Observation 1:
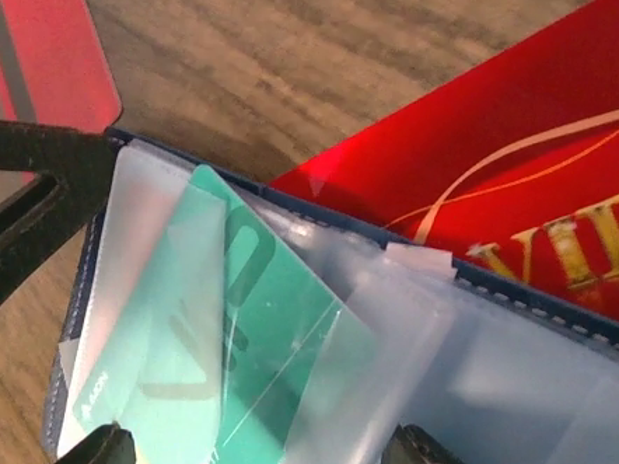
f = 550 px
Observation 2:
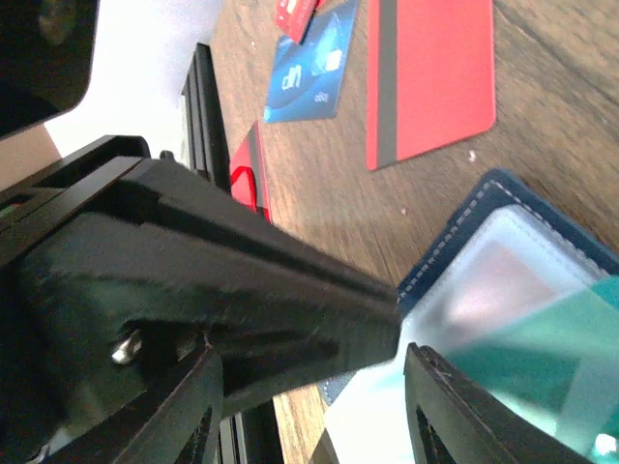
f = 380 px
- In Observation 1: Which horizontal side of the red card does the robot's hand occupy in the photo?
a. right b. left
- b
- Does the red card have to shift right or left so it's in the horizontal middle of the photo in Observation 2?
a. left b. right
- a
